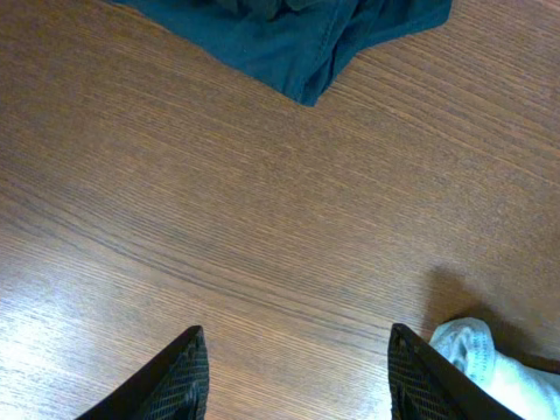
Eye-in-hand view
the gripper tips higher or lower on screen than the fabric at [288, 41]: lower
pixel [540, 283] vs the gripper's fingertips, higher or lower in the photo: higher
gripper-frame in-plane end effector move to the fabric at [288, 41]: left 0.7 cm; up 6.4 cm
